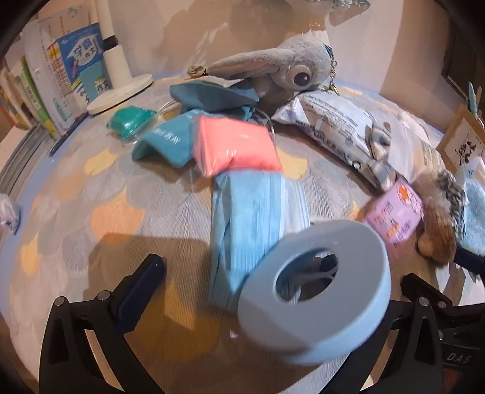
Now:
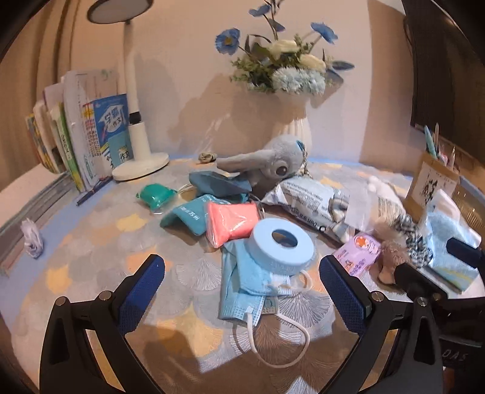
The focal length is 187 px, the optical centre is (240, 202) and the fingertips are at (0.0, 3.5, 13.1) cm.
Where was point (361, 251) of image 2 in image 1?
[405, 208]
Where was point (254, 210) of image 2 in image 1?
[262, 129]
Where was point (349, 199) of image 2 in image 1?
[390, 133]
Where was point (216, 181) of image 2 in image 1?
[207, 91]
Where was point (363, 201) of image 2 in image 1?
[403, 139]
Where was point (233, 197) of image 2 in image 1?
[232, 111]
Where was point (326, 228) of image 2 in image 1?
[362, 165]
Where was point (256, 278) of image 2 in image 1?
[256, 245]
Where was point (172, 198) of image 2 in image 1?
[150, 121]
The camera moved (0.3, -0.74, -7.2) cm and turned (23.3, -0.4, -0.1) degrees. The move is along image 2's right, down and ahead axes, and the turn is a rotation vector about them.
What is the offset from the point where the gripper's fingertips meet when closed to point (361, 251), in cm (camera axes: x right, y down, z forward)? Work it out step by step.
Match in image 1: (405, 208)
Lens distortion: too large to triangulate
Depth ≈ 16.7 cm
Right of the camera ≈ 13.1 cm
Down from the camera ≈ 5.3 cm
Offset = (right, down, depth) - fingertips = (13.1, 5.3, 16.7) - (0.0, 3.5, 13.1) = (13.1, 1.8, 3.6) cm
Between the fingers? no
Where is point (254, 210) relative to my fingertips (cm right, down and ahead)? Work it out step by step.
Match in image 1: (262, 129)
Lens distortion: small
With the camera's turn undone = (262, 129) rotated by (-23.3, 0.4, 0.1) degrees = (262, 208)
Parallax in x = 262 - 254 = 8 px, too small to triangulate
Depth ≈ 22.4 cm
Right of the camera = (x - centre x) × depth / focal length = (254 - 240) × 22.4 / 187 = 1.7 cm
Down from the camera = (y - centre y) × depth / focal length = (210 - 202) × 22.4 / 187 = 1.0 cm
Offset = (right, down, depth) - fingertips = (1.7, 1.0, 22.4) - (0.0, 3.5, 13.1) = (1.7, -2.5, 9.3) cm
Between the fingers? no
